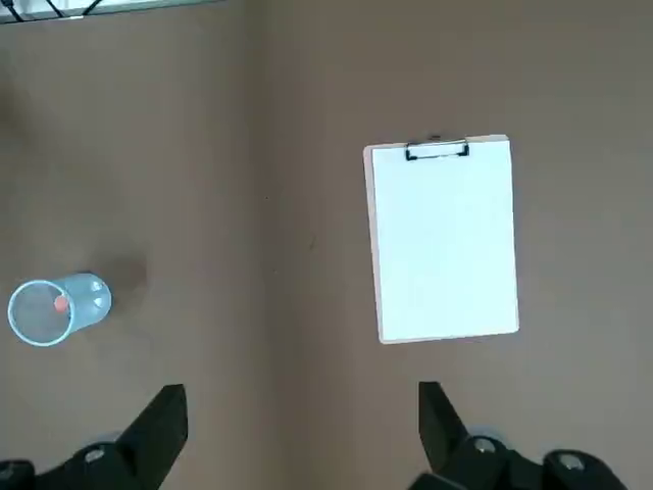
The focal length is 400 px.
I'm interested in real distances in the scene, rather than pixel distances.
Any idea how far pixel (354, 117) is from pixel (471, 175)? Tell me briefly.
Approximately 20.1 cm.

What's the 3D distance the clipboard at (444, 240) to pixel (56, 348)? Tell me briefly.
Estimated: 63.9 cm.

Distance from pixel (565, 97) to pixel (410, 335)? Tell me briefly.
Roughly 43.8 cm.

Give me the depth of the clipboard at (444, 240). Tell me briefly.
Close to 61.5 cm.

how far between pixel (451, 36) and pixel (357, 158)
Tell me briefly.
~23.4 cm

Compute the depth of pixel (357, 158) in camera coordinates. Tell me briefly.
I'd estimate 60.8 cm.

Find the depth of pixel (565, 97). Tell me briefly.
Its depth is about 60.1 cm.

